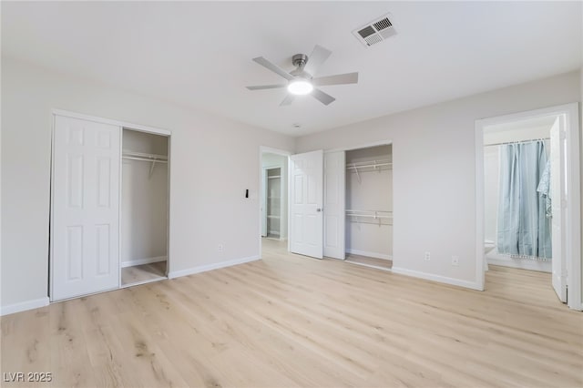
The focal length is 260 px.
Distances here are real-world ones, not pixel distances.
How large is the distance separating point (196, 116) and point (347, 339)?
147 inches

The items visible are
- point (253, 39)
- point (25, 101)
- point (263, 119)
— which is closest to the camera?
point (253, 39)

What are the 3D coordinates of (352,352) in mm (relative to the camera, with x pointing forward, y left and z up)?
(2006, -474, -1237)

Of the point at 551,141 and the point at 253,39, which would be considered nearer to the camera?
the point at 253,39

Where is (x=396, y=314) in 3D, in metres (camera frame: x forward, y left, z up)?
(2.66, -1.09, -1.25)

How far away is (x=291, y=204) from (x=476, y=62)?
400 centimetres

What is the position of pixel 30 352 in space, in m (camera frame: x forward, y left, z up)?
(1.97, 2.01, -1.22)

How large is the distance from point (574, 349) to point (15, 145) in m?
5.47

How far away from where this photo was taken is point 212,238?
171 inches

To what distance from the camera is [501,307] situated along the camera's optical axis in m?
2.85

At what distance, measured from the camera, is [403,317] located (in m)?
2.60

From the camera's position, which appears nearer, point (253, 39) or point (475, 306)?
point (253, 39)

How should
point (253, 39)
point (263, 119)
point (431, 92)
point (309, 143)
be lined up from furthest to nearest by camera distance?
point (309, 143), point (263, 119), point (431, 92), point (253, 39)

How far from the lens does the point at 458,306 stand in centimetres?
287

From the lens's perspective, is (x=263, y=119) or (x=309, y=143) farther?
(x=309, y=143)

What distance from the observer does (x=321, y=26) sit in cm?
211

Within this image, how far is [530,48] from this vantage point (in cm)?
243

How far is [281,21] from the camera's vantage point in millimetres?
2055

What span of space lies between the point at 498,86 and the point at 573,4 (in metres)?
1.44

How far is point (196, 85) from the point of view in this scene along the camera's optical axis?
3.22m

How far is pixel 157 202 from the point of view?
493 centimetres

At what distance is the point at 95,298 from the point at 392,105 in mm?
4708

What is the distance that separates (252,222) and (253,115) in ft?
6.52
